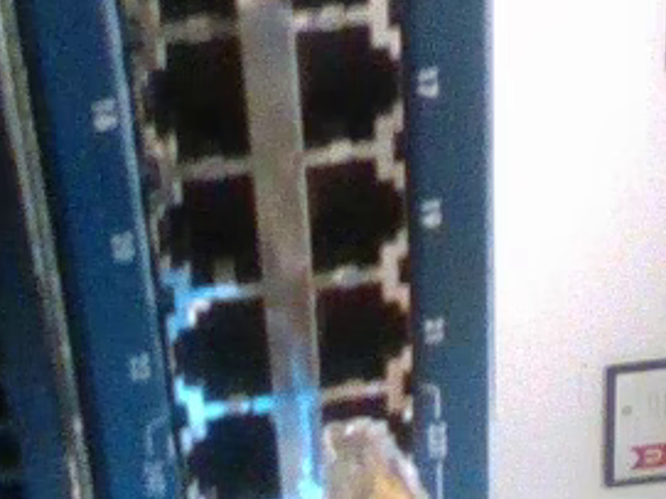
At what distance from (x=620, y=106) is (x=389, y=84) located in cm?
271.6

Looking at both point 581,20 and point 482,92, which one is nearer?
point 482,92

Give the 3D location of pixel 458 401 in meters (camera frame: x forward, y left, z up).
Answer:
(0.166, -0.014, -0.017)

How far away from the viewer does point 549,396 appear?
3144mm

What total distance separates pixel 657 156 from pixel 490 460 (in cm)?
278.0

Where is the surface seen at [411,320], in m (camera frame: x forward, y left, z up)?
(0.161, -0.008, -0.008)

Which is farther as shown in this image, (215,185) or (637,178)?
(637,178)

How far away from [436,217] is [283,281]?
0.017m

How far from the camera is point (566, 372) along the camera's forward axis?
10.227 feet

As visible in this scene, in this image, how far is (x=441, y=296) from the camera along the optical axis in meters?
0.159

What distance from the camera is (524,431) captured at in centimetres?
317.8

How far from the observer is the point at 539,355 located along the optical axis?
307.8cm

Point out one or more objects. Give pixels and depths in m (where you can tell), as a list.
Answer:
- port block (266,119): 0.147 m
- small clear plug (362,475)

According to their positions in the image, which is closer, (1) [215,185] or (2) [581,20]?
(1) [215,185]

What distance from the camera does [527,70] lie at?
2.715 m

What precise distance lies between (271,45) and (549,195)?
9.059ft

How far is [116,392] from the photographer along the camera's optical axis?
0.158 meters

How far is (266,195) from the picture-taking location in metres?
0.151
